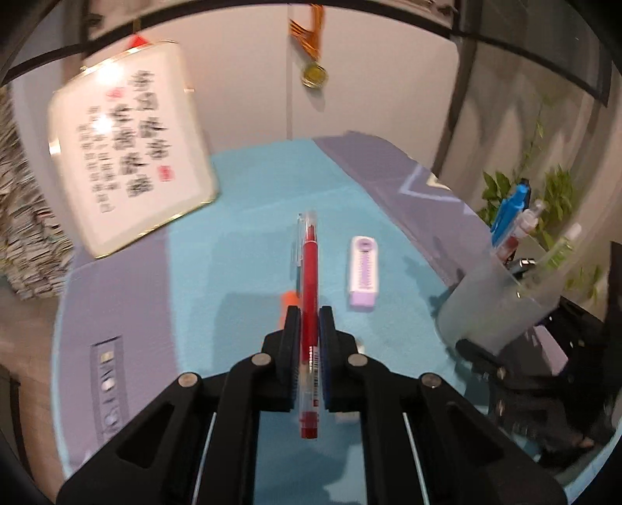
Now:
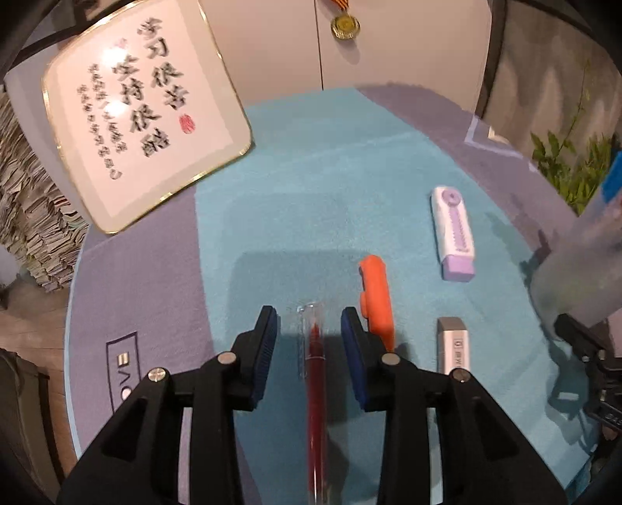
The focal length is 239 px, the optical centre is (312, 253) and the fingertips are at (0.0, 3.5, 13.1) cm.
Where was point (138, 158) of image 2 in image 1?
[125, 197]
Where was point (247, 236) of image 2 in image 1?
[205, 273]
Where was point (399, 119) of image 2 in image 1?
[343, 171]
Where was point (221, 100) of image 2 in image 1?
[194, 156]
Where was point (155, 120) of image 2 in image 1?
[142, 166]
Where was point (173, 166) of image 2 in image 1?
[153, 208]
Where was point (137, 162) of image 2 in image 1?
[125, 201]
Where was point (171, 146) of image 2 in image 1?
[153, 190]
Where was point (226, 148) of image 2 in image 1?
[196, 197]
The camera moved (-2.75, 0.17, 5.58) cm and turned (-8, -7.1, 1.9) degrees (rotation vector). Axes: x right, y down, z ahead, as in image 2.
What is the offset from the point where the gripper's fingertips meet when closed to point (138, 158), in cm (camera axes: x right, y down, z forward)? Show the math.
Same point in image 1: (125, 197)
Lens distortion: too large to triangulate
Depth by eye: about 16.9 cm
Right of the camera: about -16.5 cm
Down from the camera: about -9.1 cm
Offset = (right, down, depth) - fingertips = (-16.5, -9.1, 16.9) - (0.0, 3.5, 13.1) = (-16.5, -12.6, 3.8) cm
Would the fingertips close on that exact spot? no
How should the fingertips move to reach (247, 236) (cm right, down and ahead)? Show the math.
Same point in image 1: (205, 273)
Lens distortion: small
Corrected for the turn = (205, 273) rotated by (8, 7.1, -1.9) degrees = (239, 242)
Shift in x = 239 - 247 = -8 px, too small to triangulate
Depth by eye: about 16.7 cm
Right of the camera = (x - centre x) * depth / focal length = (247 - 312) * 16.7 / 239 = -4.5 cm
Down from the camera = (y - centre y) * depth / focal length = (236 - 253) * 16.7 / 239 = -1.2 cm
Offset = (right, down, depth) - fingertips = (-4.5, -1.2, 16.7) - (0.0, 3.5, 13.1) = (-4.5, -4.7, 3.6) cm
Would the fingertips close on that exact spot? no
